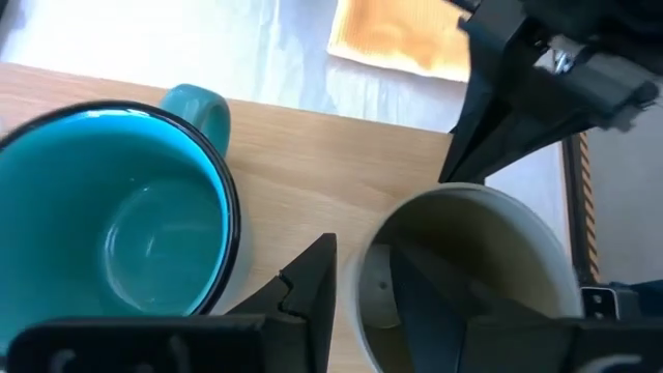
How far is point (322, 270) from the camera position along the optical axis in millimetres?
77

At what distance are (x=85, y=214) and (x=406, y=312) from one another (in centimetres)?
18.2

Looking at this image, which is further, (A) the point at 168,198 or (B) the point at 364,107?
(B) the point at 364,107

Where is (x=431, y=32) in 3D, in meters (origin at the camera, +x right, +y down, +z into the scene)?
(0.129, -0.209, 0.444)

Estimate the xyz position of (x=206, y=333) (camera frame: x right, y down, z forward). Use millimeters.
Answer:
(-13, 15, 35)

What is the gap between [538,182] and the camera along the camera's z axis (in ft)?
1.56

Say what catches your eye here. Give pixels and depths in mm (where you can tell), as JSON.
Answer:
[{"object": "teal mug", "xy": [114, 224], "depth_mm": 203}, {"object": "olive-brown cup", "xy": [510, 242]}, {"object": "wooden shelf", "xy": [342, 155], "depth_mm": 285}]

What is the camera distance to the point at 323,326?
0.08m

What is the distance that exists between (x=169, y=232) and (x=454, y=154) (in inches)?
7.34

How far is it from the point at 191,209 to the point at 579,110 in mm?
219

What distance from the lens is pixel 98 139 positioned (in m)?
0.15

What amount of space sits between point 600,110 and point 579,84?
1.3 cm

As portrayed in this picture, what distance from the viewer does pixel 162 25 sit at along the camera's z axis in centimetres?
48.2

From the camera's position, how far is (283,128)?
0.925 ft

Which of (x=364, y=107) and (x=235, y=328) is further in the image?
(x=364, y=107)

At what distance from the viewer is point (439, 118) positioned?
1.590 ft

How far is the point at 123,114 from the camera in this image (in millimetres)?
138

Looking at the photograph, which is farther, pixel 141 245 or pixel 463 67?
pixel 463 67
